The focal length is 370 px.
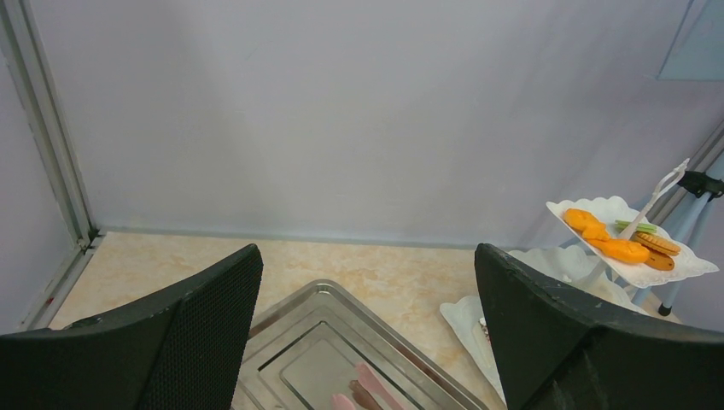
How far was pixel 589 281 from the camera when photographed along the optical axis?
531mm

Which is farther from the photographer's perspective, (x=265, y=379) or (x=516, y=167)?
(x=516, y=167)

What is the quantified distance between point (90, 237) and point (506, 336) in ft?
2.491

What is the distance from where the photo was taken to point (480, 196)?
762 millimetres

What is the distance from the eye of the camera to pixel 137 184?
2.070 feet

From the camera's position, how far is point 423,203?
75.0 cm

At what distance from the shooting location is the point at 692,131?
0.750 m

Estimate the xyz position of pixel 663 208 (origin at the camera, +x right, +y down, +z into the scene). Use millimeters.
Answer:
(534, 7, 658)

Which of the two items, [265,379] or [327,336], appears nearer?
[265,379]

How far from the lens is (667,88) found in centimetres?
67.9

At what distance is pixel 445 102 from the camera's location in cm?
63.0

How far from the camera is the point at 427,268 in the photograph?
729 mm

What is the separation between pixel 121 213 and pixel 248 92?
33.2 centimetres

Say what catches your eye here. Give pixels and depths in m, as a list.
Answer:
- steel tray [342,342]: 0.555 m

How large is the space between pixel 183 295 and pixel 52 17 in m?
0.594

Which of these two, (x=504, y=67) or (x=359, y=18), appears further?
(x=504, y=67)

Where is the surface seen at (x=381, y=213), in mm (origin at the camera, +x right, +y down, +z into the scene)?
(26, 18, 747)

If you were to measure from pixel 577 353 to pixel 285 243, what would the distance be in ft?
2.191
